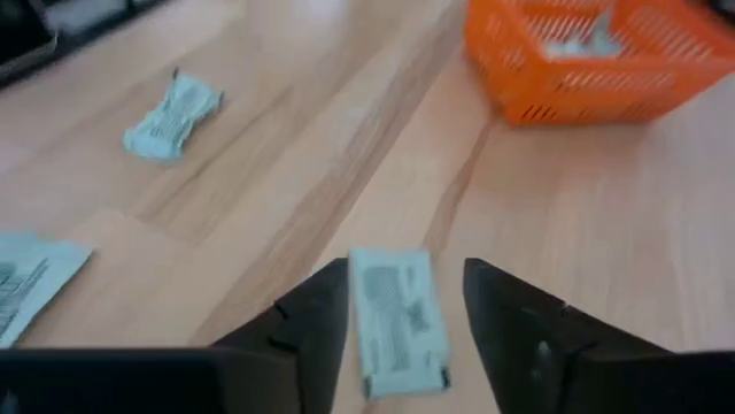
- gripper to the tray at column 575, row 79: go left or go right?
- right
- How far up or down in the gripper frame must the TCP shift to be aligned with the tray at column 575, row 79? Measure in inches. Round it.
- 2 in up
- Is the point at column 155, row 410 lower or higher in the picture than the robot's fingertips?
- lower
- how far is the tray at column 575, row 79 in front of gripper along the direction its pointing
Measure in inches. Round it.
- 5 in
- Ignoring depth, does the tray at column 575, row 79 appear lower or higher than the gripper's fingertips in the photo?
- higher
